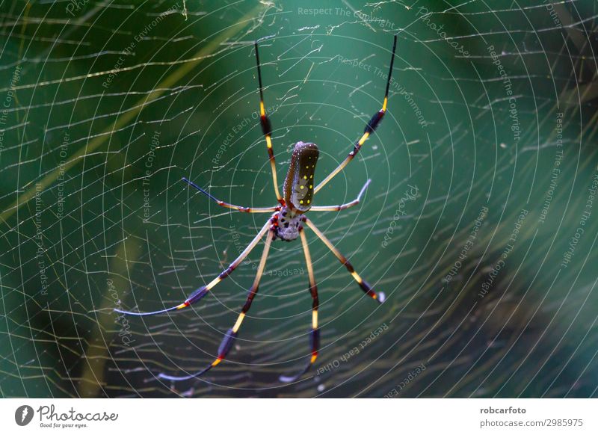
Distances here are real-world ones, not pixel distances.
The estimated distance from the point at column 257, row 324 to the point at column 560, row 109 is 5 inches.
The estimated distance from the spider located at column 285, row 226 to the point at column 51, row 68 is 3 inches.
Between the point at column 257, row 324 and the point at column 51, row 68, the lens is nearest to the point at column 51, row 68.
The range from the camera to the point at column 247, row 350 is 10 inches.
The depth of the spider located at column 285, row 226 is 8 inches.
